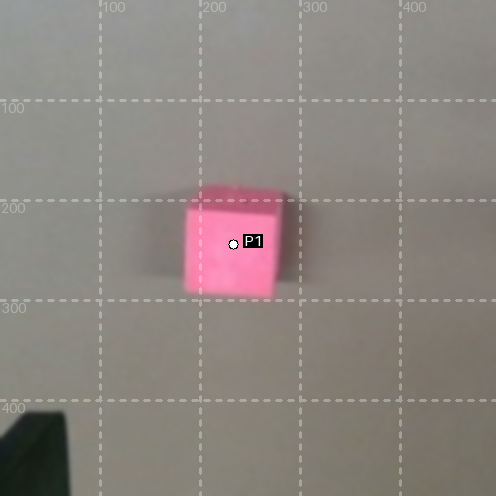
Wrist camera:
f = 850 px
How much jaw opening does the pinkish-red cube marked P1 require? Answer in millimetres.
About 64 millimeters
